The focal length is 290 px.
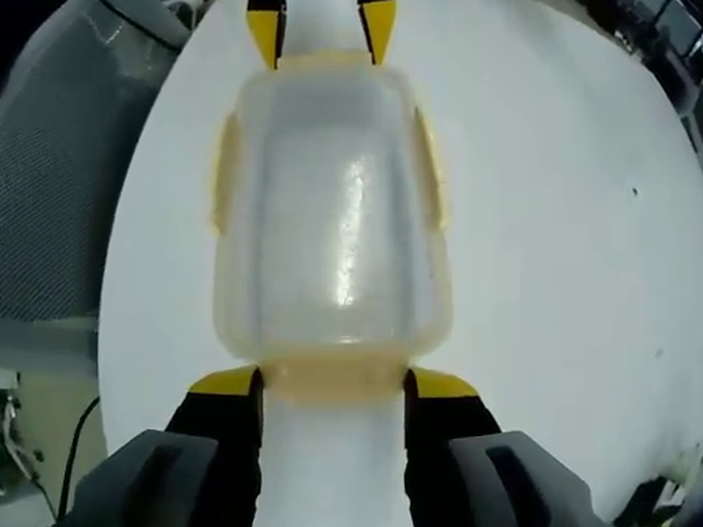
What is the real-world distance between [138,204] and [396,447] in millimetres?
282

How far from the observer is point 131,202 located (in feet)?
0.656

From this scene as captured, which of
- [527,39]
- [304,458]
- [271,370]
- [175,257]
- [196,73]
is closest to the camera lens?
[271,370]

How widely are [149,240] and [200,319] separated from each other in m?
0.082

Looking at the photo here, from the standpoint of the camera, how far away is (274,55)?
0.480ft

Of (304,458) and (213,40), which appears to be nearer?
(304,458)

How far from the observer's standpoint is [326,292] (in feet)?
0.599

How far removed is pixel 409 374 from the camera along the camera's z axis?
0.364 ft

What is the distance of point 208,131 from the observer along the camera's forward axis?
0.216 meters

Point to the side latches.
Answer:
(226, 172)

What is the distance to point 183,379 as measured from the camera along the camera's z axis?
0.174m

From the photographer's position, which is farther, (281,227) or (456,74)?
(456,74)

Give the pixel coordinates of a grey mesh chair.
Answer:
[22, 238]

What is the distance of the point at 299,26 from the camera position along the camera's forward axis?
0.252 m

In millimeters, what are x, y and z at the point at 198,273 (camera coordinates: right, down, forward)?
(-110, 8, 191)

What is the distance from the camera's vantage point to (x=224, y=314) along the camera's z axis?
0.186 m

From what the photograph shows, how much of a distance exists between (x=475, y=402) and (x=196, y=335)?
7.10 inches

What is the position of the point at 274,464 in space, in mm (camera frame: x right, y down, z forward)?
(-50, 143, 165)

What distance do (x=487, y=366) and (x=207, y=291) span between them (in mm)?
208
